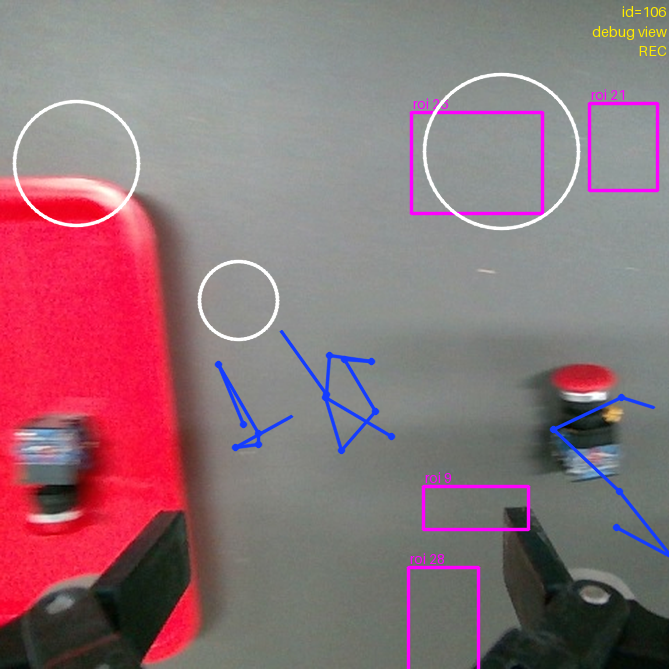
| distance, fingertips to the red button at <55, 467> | 0.266 m |
